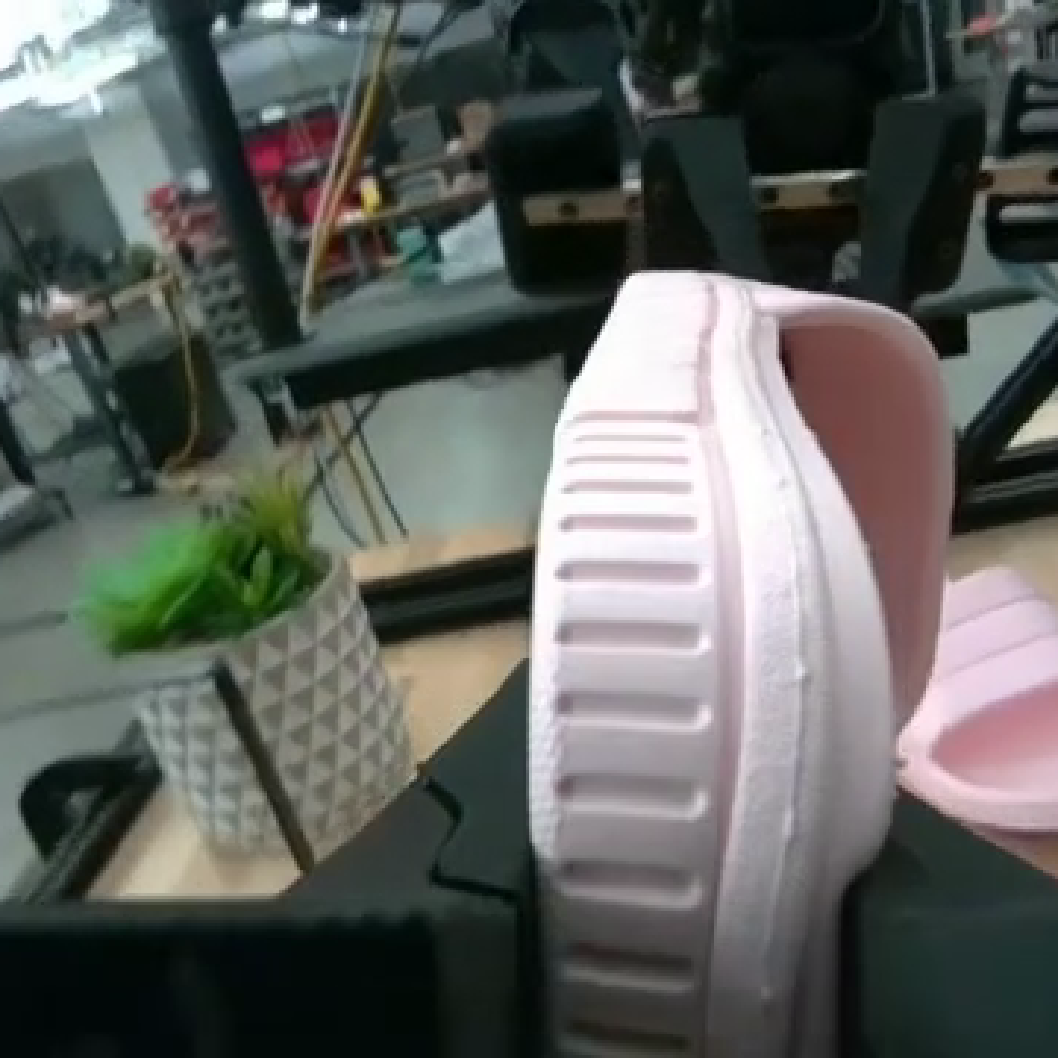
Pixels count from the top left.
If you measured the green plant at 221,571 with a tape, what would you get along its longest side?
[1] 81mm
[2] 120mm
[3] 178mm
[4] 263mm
2
